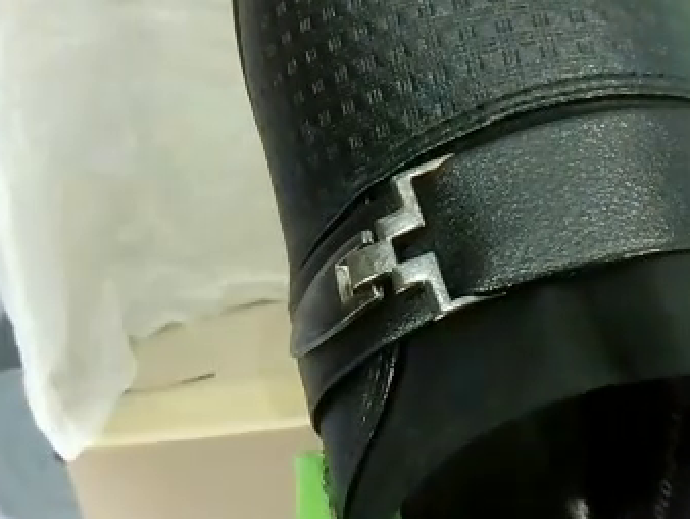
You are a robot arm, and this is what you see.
proximity winner the surface at (525, 160) vs the surface at (92, 350) ... surface at (525, 160)
the surface at (490, 409) depth value (m) ... 0.10
Euclidean distance the surface at (92, 350) to the surface at (490, 152) (m) ... 0.20
